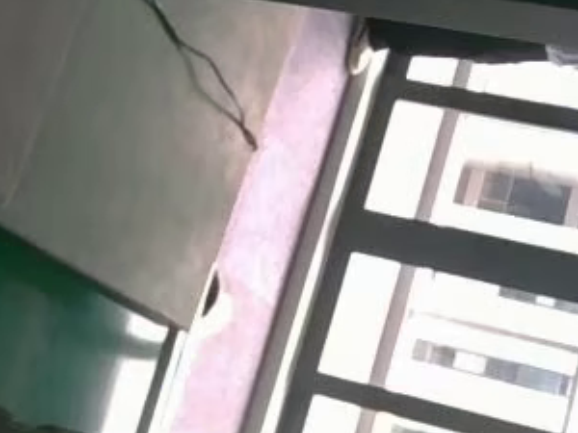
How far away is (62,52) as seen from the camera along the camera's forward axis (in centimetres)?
52.1

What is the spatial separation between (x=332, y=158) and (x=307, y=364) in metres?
0.724

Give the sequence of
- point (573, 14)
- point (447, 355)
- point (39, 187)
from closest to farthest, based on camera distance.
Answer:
point (573, 14) → point (39, 187) → point (447, 355)

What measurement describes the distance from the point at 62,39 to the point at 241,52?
0.885 ft

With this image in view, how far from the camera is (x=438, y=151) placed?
115.40 inches

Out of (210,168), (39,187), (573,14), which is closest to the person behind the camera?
(573,14)

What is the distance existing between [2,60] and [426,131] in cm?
259.2

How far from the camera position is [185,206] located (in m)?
0.744

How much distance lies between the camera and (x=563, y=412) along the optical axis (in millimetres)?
2448

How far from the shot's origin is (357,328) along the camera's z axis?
278.4 cm

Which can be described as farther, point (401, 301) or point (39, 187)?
point (401, 301)

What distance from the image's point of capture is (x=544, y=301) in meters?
2.596

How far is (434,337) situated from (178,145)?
6.904ft

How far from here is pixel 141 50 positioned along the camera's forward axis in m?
0.629

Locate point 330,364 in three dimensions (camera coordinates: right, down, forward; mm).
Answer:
(144, 499, 2767)

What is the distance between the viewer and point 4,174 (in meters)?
0.493

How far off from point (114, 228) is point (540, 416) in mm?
2124

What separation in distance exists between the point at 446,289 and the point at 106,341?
211.6 cm

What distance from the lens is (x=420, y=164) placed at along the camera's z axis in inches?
115.58

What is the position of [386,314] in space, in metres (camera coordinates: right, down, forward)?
(0.333, 0.332, 2.769)

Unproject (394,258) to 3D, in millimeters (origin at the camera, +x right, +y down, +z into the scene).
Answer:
(366, 147, 2832)

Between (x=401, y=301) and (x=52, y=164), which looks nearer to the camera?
(x=52, y=164)

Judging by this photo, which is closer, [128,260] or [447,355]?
[128,260]
